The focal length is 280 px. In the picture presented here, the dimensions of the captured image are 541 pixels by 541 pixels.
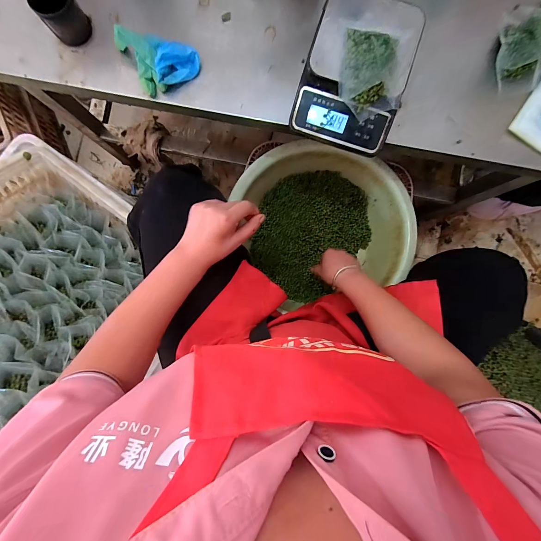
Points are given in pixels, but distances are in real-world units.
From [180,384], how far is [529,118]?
2.065 ft

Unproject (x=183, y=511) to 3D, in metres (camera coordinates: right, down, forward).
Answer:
(-0.044, 0.121, 0.138)

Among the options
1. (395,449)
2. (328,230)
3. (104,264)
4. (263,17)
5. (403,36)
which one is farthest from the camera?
(328,230)

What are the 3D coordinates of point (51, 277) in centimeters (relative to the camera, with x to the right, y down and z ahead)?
(-43.4, 1.4, 54.6)

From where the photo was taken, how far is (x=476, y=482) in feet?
0.513

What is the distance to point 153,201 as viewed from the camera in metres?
0.403

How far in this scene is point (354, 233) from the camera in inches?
26.31

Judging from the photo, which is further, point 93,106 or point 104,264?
point 93,106

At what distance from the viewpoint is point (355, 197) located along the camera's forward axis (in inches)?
25.45

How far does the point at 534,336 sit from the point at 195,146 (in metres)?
0.989

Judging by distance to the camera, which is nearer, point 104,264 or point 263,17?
point 263,17

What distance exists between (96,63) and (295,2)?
1.139 feet

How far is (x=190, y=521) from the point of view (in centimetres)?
13.4

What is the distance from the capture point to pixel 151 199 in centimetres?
40.2

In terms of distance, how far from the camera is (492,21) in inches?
17.97

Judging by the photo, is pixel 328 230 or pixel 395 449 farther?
pixel 328 230

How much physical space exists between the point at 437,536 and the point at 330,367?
0.115 metres

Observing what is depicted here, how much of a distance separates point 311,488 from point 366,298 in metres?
0.313

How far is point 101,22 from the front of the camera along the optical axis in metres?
0.456

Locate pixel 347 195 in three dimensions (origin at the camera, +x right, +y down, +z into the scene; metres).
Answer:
(0.180, -0.175, 0.646)

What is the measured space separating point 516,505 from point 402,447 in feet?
0.186

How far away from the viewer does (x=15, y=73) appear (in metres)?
0.441

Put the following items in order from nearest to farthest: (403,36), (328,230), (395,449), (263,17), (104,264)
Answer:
(395,449)
(403,36)
(263,17)
(104,264)
(328,230)
